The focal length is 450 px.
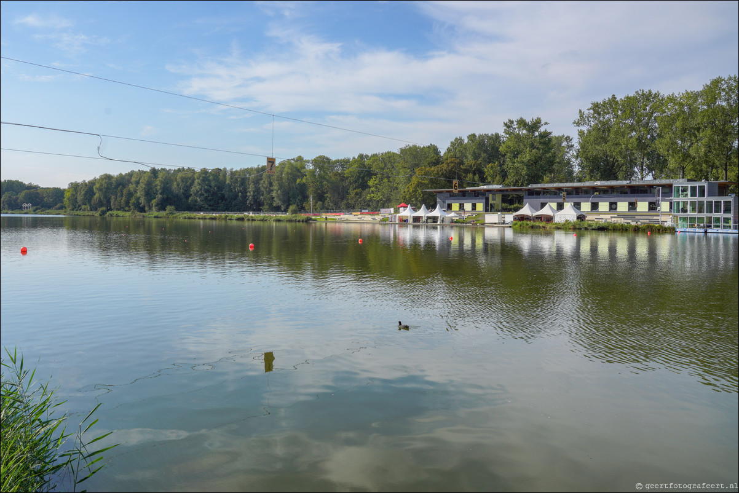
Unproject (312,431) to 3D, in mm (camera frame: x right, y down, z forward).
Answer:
(-888, 2885, 7000)

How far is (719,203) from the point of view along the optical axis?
53375 millimetres

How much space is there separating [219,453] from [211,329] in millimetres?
6607

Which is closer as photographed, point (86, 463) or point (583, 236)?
point (86, 463)

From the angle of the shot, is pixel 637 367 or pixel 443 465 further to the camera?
pixel 637 367

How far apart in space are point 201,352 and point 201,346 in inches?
19.3

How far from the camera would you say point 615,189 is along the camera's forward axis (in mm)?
73562

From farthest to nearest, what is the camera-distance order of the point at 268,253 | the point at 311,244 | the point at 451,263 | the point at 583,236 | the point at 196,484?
1. the point at 583,236
2. the point at 311,244
3. the point at 268,253
4. the point at 451,263
5. the point at 196,484

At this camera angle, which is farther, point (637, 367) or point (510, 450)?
point (637, 367)

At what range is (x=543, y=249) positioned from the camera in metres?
35.5

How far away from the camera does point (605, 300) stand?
52.7 feet

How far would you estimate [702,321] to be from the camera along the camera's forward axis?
43.0 feet

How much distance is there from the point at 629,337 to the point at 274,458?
31.8 feet

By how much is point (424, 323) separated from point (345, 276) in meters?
8.89

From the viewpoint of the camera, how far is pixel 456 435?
683 centimetres

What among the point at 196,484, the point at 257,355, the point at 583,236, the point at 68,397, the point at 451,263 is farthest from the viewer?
the point at 583,236

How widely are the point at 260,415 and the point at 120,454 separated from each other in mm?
2049

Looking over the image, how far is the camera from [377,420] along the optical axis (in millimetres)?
7309

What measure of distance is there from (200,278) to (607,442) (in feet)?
60.4

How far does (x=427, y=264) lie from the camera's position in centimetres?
2630

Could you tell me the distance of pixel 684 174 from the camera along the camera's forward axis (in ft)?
231

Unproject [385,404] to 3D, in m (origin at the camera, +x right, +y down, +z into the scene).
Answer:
(0.29, 2.77, 7.84)

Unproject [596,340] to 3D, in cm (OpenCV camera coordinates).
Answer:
(580, 241, 1144)
